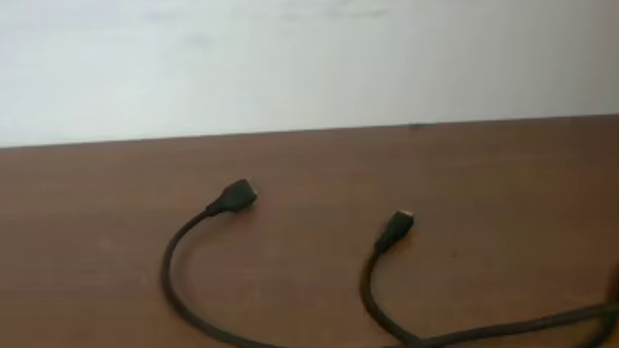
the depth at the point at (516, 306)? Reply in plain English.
37.6 centimeters or so.
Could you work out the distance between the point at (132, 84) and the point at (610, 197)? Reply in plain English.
The distance is about 44.0 centimeters.
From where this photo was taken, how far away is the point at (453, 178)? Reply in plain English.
Looks like 52.6 centimeters.
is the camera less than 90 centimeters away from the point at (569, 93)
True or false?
True
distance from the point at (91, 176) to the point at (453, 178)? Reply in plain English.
About 32.9 centimeters apart.
